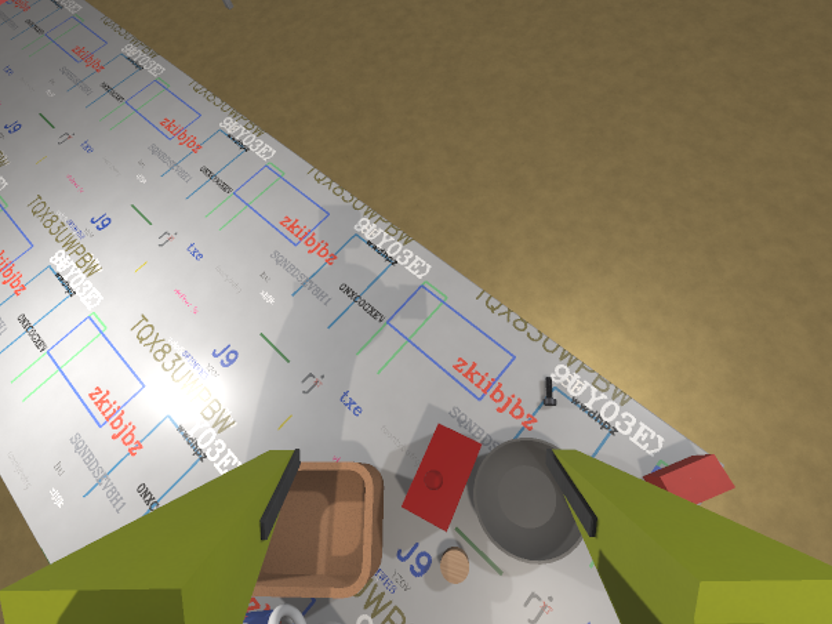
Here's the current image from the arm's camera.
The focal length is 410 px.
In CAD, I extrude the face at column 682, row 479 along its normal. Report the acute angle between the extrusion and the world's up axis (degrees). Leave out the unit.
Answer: 0
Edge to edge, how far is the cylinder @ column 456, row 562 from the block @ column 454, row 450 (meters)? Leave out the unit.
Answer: 0.022
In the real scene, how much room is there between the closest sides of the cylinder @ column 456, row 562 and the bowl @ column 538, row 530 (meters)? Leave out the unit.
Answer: 0.033
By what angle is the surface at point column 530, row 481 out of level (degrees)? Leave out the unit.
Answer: 0
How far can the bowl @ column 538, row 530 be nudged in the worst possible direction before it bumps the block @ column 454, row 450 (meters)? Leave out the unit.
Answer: 0.006
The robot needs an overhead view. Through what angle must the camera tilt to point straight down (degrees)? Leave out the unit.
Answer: 22
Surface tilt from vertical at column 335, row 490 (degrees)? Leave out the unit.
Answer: 90
